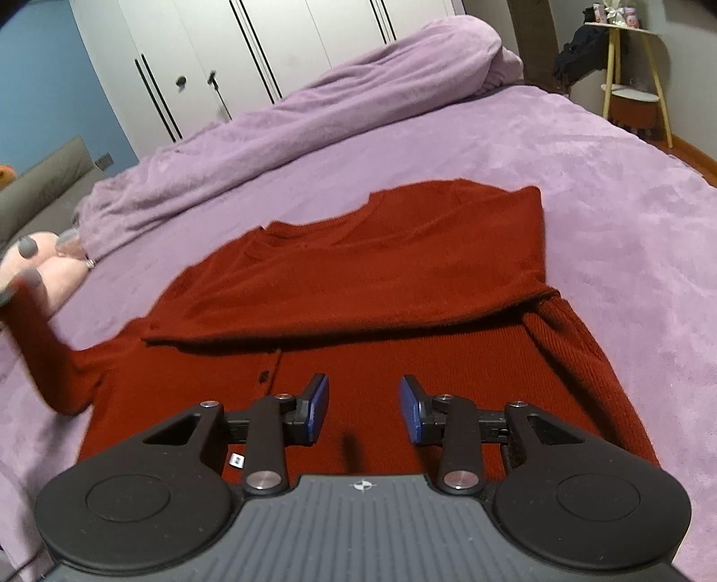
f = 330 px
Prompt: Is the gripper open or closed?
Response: The gripper is open, with a clear gap between its two fingers.

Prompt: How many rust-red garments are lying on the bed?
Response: There is one rust-red garment lying on the bed.

Prompt: Tell me the distance from the viewpoint to the spot at pixel (550, 422). In centimeters, please. Number only.
Response: 7.6

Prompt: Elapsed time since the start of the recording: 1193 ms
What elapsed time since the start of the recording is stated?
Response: The stated elapsed time is 1193 ms.

Prompt: Need depth of the spot at pixel (300, 77) from the camera. In centimeters, please. Number only.
Response: 167.7

Prompt: How much more depth does the spot at pixel (131, 179) have than the spot at pixel (459, 372) (centimeters)? Number only.
Response: 67.4

Prompt: Nearer to camera: the red cardigan located at (359, 287), or the rolled purple duvet located at (314, 99)?
Response: red cardigan

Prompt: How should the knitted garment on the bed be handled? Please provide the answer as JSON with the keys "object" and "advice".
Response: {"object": "rust-red knitted garment", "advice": "Grasp the fabric gently at an edge or fold, and lift it slowly to avoid stretching or snagging the knit."}

